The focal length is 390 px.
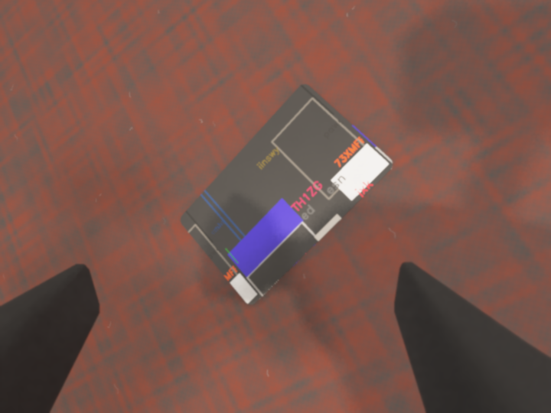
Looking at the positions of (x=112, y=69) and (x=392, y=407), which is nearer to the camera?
(x=392, y=407)

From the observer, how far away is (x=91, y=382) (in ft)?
0.641

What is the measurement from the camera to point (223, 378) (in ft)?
0.568

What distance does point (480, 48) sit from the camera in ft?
0.489

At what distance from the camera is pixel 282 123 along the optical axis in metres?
0.172

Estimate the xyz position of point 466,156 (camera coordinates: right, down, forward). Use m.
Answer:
(0.072, -0.019, 0.148)

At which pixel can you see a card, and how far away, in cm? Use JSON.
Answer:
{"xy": [283, 193], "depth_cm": 16.9}

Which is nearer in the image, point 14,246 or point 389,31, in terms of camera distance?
point 389,31

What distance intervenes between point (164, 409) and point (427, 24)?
203 mm

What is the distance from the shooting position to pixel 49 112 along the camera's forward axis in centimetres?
21.8

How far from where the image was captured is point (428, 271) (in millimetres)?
149

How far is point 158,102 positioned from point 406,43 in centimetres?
11.8

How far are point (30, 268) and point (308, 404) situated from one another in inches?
6.45

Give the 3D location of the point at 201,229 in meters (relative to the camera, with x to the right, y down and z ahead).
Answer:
(-0.034, 0.010, 0.181)

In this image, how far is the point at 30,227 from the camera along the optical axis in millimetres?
216

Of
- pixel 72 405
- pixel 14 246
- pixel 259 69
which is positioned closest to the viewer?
pixel 259 69

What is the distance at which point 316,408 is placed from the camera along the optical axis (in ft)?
0.522

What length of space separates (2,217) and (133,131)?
0.322 feet
